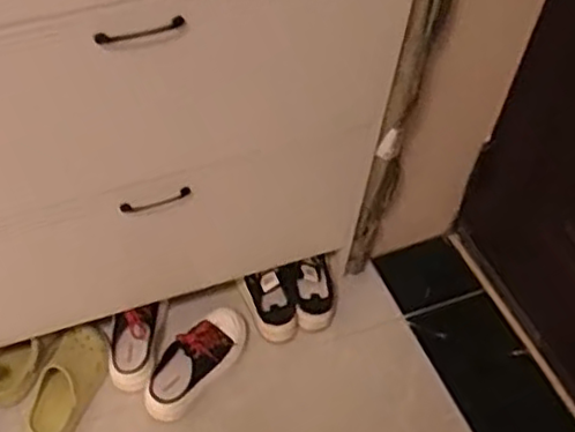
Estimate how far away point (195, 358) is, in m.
1.405
